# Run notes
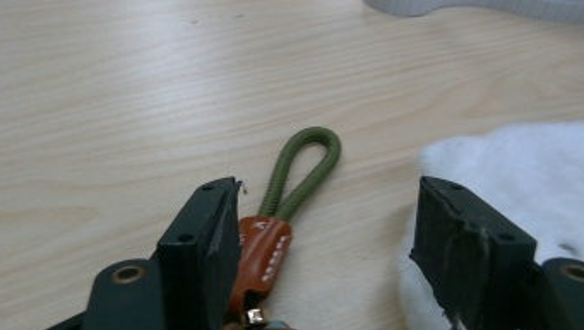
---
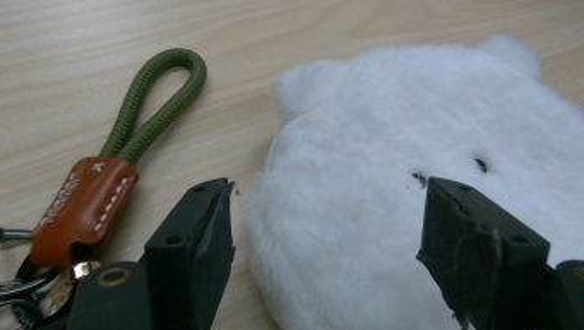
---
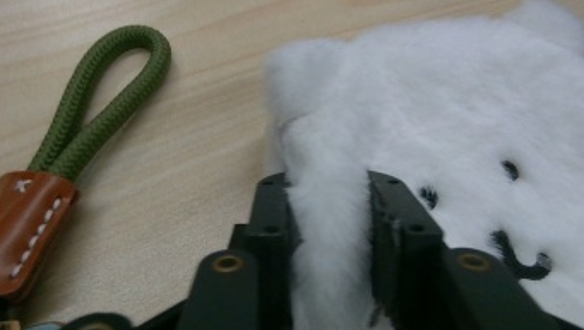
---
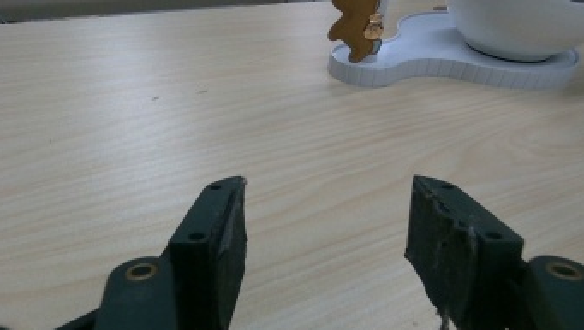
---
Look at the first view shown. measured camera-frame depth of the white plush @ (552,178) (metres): 0.146
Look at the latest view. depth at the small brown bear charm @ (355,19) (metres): 0.275
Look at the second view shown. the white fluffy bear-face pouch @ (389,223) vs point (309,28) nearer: white fluffy bear-face pouch @ (389,223)
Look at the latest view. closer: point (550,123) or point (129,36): point (550,123)
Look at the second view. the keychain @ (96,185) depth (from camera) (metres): 0.122
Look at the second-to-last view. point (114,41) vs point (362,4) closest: point (114,41)
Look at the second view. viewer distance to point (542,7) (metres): 0.247
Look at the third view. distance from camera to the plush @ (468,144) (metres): 0.128
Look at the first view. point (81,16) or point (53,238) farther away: point (81,16)
